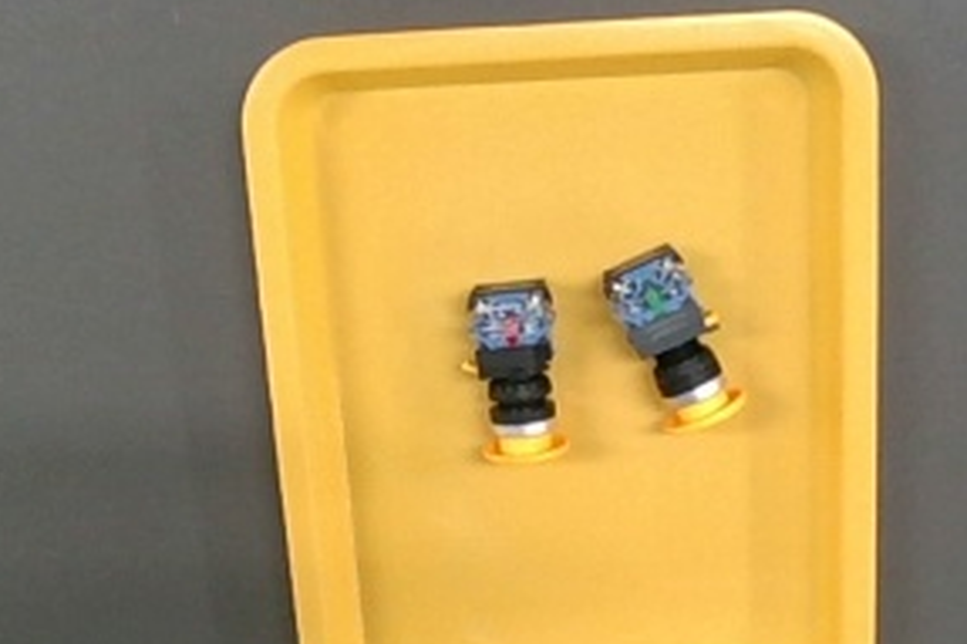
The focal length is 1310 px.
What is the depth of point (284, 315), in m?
0.57
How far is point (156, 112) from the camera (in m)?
0.58
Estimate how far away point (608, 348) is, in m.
0.60
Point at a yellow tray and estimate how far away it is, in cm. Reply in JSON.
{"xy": [655, 591], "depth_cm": 62.6}
